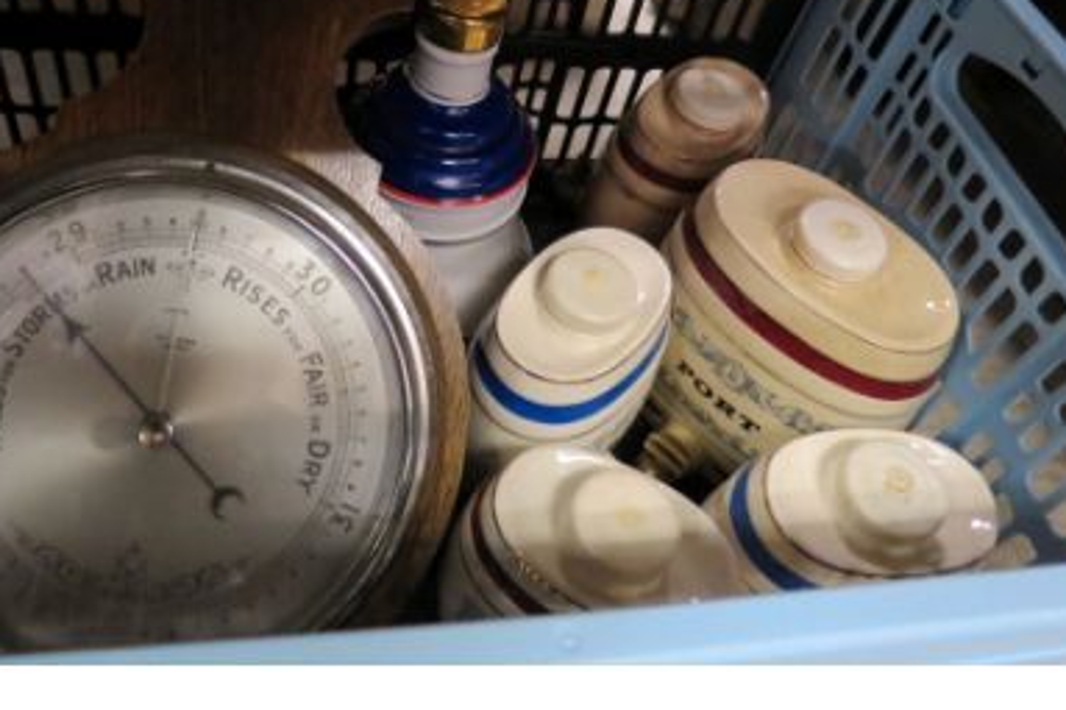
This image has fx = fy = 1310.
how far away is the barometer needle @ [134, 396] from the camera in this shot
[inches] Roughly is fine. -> 18 inches
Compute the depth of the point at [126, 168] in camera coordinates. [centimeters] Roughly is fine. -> 47 centimeters
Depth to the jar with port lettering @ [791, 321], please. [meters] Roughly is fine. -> 0.52 meters
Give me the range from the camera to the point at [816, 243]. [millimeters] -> 512 millimeters
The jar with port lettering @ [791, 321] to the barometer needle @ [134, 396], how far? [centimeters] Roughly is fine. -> 25 centimeters
